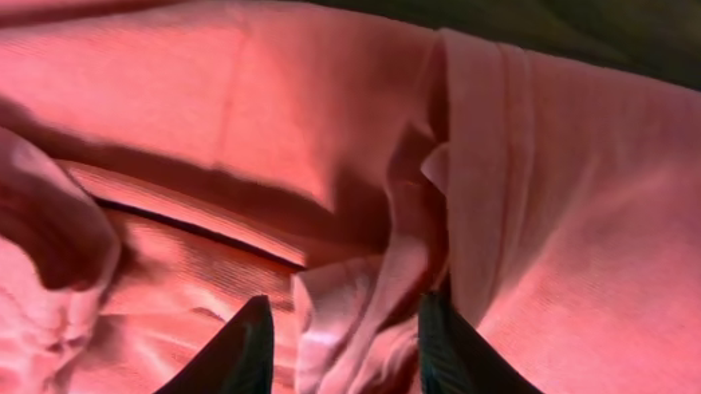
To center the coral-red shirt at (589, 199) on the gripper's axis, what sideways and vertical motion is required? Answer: Jog 7.3 cm right and 1.0 cm up.
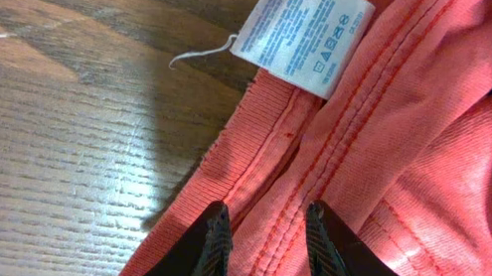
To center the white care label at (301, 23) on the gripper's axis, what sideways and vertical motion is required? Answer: Jog 1.1 cm right and 5.0 cm up.
